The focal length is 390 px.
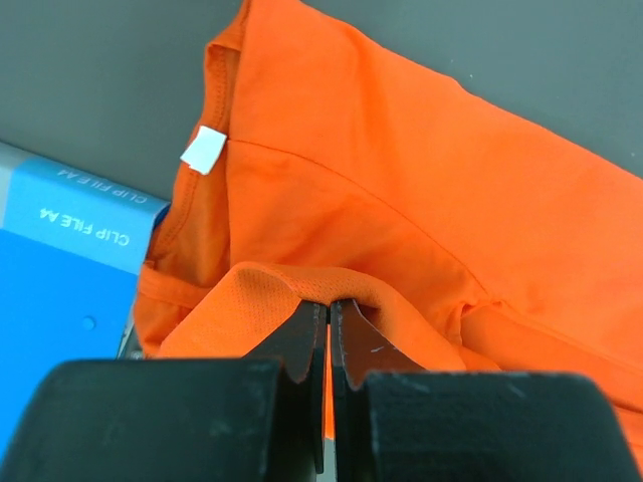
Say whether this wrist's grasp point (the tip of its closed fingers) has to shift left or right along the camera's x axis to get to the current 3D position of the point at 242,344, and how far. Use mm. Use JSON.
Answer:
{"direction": "left", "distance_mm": 31}

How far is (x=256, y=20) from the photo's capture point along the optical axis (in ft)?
0.71

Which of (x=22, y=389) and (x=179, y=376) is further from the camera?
(x=22, y=389)

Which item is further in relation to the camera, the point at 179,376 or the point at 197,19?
the point at 197,19

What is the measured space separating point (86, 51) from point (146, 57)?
36 millimetres

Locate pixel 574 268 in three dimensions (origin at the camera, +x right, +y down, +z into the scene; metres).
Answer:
(0.155, 0.017, 0.243)

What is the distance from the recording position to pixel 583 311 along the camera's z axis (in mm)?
243

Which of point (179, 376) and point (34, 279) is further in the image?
point (34, 279)

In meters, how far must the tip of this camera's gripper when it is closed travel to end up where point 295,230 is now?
0.09

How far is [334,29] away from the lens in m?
0.22

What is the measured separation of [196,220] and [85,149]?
0.08 m

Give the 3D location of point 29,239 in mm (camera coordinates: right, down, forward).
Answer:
(-175, -1, 228)

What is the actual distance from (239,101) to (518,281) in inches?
7.72

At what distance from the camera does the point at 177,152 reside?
239 mm

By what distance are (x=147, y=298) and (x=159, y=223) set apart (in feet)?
0.15

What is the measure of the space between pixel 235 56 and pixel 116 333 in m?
0.18

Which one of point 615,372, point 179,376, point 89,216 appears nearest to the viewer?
point 179,376

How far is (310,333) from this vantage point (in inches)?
3.66

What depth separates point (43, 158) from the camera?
0.779 feet

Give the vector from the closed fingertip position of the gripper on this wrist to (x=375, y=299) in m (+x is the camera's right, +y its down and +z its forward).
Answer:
(0.016, 0.001, -0.011)

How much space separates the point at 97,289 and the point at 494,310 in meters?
0.24

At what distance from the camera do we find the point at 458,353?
9.24 inches

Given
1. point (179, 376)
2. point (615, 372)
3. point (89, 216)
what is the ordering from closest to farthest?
1. point (179, 376)
2. point (89, 216)
3. point (615, 372)

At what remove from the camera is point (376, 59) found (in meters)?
0.22

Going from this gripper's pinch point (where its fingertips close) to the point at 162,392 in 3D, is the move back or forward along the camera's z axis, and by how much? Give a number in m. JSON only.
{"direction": "back", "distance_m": 0.116}

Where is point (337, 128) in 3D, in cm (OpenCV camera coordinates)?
(0.6, -6.7, 23.0)

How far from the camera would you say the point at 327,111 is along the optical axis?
0.747ft
